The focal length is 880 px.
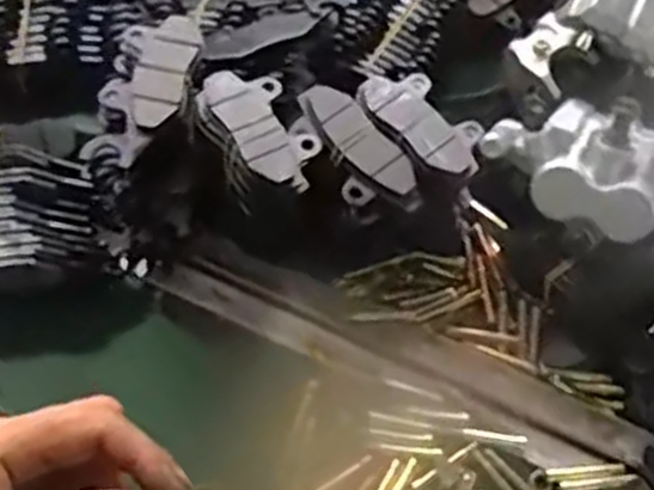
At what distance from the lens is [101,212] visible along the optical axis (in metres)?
0.480

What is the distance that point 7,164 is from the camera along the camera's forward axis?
46.3 centimetres

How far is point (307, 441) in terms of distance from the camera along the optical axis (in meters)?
0.443

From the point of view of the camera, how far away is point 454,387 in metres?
0.460

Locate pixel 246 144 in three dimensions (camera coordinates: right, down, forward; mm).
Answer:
(-39, -49, 424)

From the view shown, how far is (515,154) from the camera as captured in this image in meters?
0.450

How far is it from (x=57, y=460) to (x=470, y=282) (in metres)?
0.259

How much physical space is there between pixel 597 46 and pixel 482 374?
190 mm

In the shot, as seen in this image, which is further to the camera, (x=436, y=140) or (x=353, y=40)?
(x=353, y=40)

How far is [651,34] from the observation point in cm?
45.8

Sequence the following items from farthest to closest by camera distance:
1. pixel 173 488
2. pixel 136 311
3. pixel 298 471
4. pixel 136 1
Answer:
1. pixel 136 1
2. pixel 136 311
3. pixel 298 471
4. pixel 173 488

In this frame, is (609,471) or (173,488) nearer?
(173,488)

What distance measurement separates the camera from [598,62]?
0.518 meters

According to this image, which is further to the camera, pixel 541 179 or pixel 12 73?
pixel 12 73

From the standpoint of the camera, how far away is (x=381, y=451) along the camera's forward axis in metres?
0.443

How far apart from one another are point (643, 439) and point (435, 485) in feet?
0.374

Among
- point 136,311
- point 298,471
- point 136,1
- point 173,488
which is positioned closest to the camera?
point 173,488

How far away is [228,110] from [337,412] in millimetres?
163

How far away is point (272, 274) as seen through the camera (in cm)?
48.9

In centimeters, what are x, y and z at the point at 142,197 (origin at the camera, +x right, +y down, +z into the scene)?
(-9.7, -2.5, 46.7)

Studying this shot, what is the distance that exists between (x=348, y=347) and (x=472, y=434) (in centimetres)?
7.9

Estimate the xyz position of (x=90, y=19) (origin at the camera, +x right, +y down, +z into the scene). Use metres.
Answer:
(-0.141, -0.135, 0.530)

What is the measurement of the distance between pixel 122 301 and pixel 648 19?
0.319m
